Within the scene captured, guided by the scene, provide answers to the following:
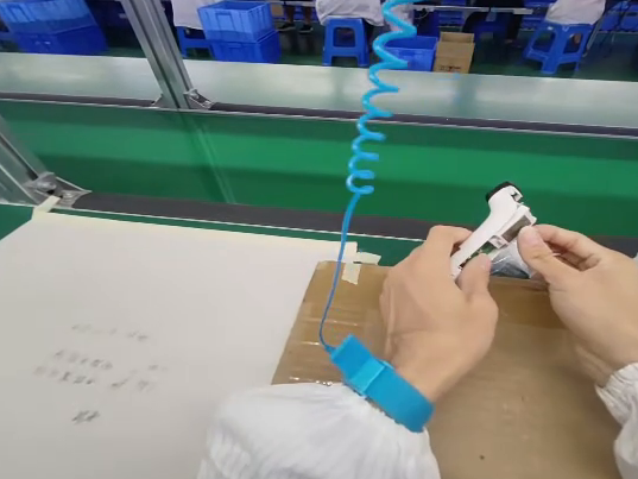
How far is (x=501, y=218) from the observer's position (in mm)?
267

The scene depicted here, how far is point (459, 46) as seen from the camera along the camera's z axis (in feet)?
7.572

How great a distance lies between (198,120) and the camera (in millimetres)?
773

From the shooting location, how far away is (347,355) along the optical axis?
22.7 centimetres

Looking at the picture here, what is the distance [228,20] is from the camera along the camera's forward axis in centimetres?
276.3

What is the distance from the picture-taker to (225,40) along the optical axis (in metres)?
2.976

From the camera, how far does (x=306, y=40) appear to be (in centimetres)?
452.0

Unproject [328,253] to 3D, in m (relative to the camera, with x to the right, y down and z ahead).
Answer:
(0.012, 0.016, 0.396)

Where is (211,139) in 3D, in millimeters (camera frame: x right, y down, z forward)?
(-239, -298, 829)

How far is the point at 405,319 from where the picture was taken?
244mm

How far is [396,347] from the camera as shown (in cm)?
24.3

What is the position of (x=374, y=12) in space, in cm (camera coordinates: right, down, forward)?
(44.8, -251.0, 265.0)
